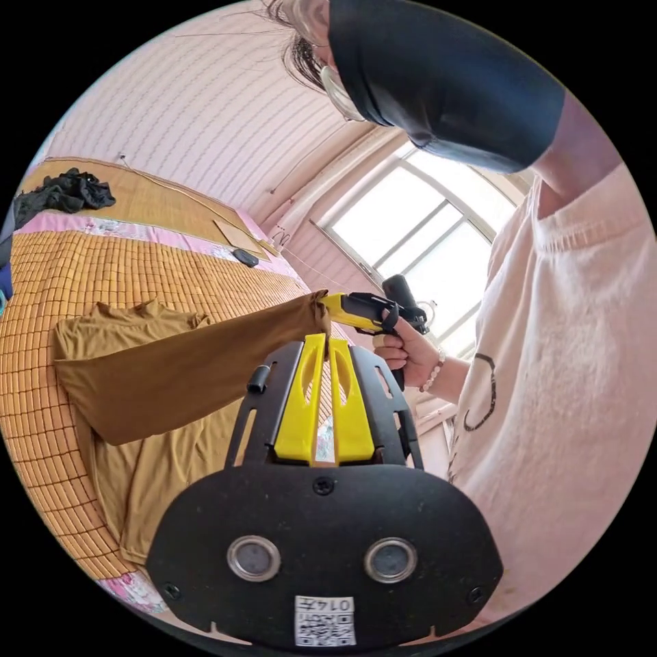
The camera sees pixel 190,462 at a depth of 28 centimeters.
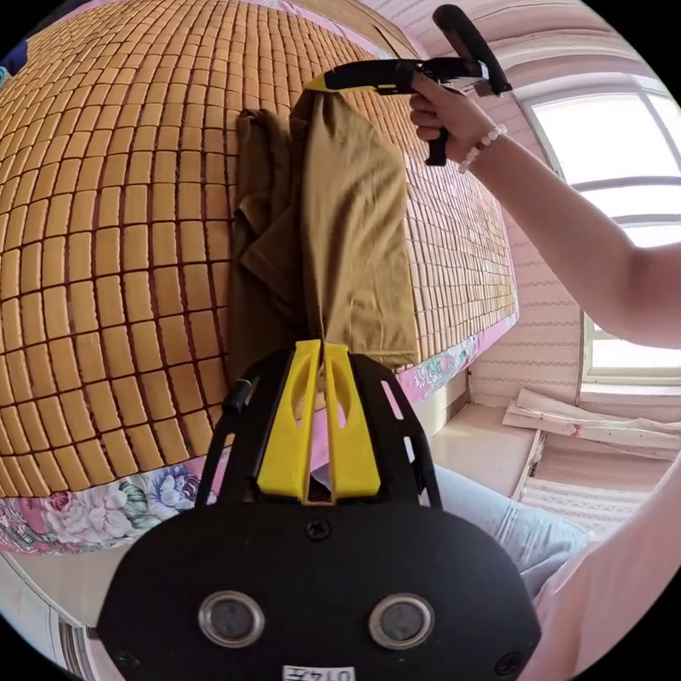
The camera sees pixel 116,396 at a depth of 14 centimeters.
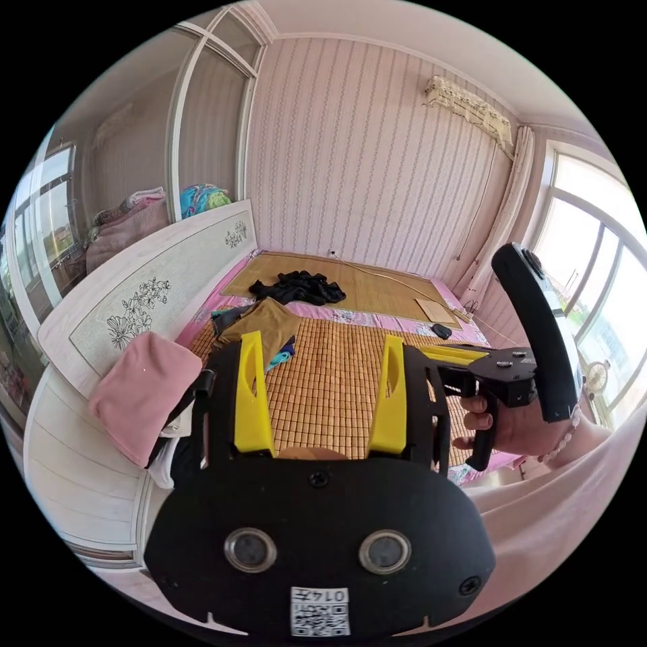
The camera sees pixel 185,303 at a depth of 92 centimeters.
